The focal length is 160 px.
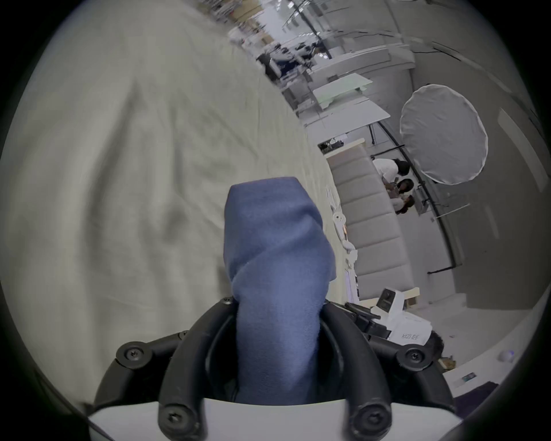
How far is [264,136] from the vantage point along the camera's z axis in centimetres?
35.8

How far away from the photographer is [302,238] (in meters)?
0.092

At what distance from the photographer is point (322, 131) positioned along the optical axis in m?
2.807

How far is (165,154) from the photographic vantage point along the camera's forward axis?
134 mm

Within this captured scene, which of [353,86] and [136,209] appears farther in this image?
[353,86]

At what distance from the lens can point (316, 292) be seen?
80 millimetres

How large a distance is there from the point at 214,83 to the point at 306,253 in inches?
13.94

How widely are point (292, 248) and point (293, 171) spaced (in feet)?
1.357

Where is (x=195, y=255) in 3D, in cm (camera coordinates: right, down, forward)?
(-7.7, 3.3, 14.2)

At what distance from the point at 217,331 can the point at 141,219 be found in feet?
0.345

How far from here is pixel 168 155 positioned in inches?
5.42

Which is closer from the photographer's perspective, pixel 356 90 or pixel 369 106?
pixel 369 106

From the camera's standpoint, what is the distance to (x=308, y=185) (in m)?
0.553

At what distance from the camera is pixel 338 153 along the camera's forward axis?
3.939 ft

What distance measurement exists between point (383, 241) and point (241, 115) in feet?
3.100

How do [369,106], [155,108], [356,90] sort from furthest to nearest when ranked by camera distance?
[356,90]
[369,106]
[155,108]

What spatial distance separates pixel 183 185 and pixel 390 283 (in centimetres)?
101.0

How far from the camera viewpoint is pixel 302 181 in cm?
51.6

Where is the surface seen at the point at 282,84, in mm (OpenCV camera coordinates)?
(185, -3678, 3396)

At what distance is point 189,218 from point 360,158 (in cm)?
126.1

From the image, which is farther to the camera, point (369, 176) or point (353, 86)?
point (353, 86)

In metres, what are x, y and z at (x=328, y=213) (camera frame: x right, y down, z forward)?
(0.237, -0.034, 0.710)

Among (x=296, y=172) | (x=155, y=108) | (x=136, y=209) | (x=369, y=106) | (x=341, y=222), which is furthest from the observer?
(x=369, y=106)
